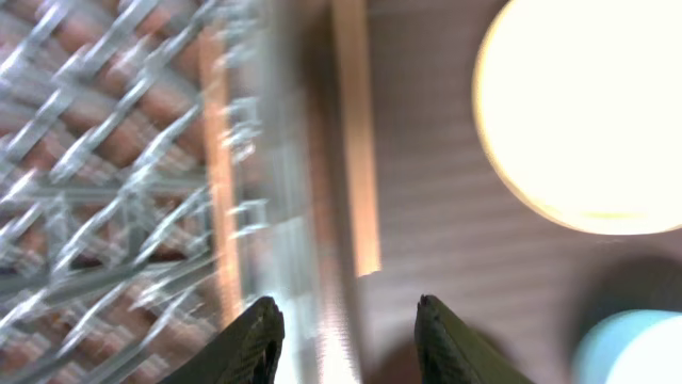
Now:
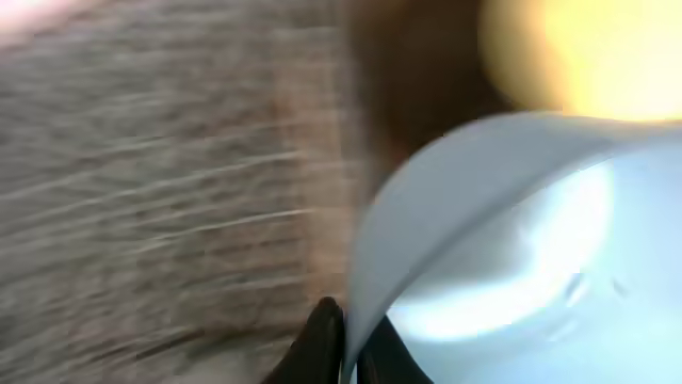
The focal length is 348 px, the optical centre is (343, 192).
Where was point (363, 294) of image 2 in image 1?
moved
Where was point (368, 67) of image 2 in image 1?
[302, 79]
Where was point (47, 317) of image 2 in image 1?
out of view
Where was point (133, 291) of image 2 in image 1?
out of view
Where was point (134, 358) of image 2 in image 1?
out of view
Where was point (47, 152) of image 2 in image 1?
out of view
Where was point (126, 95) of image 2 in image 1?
out of view
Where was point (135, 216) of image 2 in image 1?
out of view
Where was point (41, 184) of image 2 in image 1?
out of view
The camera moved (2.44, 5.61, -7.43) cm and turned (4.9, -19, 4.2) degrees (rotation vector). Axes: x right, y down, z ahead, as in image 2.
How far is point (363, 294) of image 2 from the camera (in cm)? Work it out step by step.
In image 1: it moved, so can't triangulate
Depth ≈ 8.9 cm
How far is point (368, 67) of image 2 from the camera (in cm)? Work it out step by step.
In image 1: (302, 79)
Lens distortion: small
With the camera's turn undone = (302, 79) rotated by (-4.9, 19, -4.2) degrees = (411, 109)
Parallax in x = 411 - 368 = 43 px
Pixels from centre = 411 - 343 = 68 px
Depth = (focal length * move right - pixels from centre * move ahead) / parallax = (348 * 2.44 - 68 * (-7.43)) / 43 = (849.12 - (-505.24)) / 43 = 1354.36 / 43 = 31.5 cm
